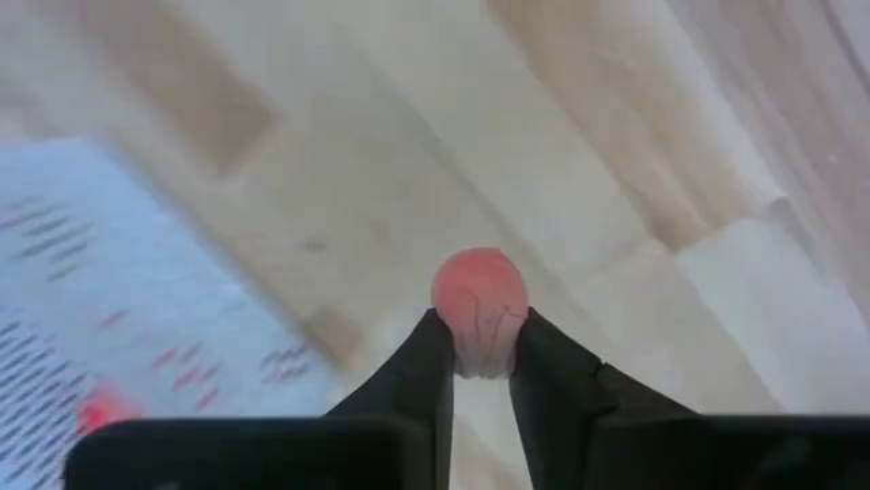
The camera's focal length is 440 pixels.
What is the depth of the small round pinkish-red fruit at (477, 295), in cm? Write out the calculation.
Physical size ≈ 2.9 cm
Endpoints: (465, 251), (501, 376)
Apparent size = √((501 - 465)² + (376 - 251)²) = 130 px
Distance from the camera = focal length × physical size / apparent size = 440 × 2.9 / 130 = 9.8 cm
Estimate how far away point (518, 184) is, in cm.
17.8
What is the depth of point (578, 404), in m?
0.067
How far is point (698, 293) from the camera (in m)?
0.186
